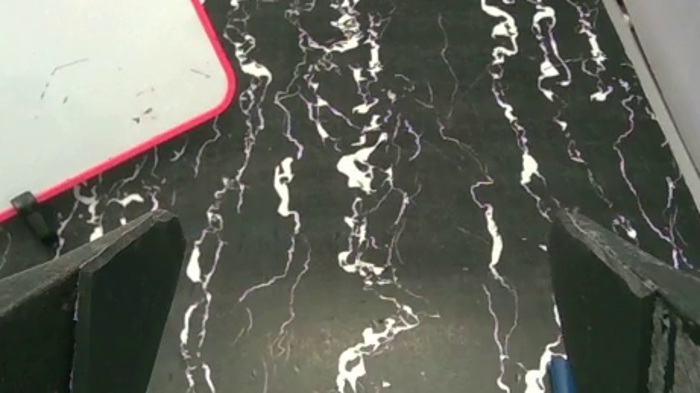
Operator question: is the blue marker cap on the right of the gripper?
Yes.
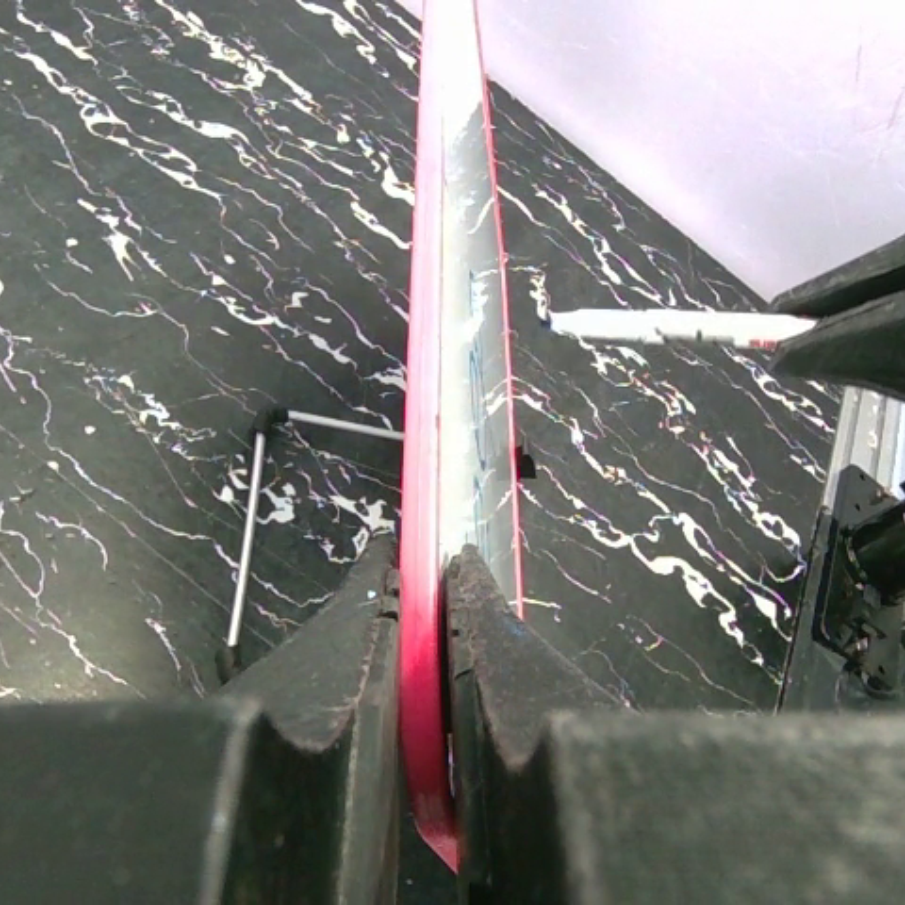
Operator question: is the thin metal rod at (255, 479) on the right of the gripper?
No.
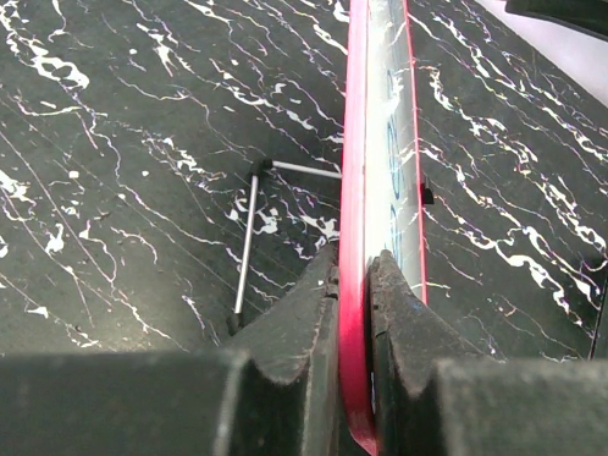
Operator question: is the thin metal stand at (267, 165) on the right of the gripper?
No.
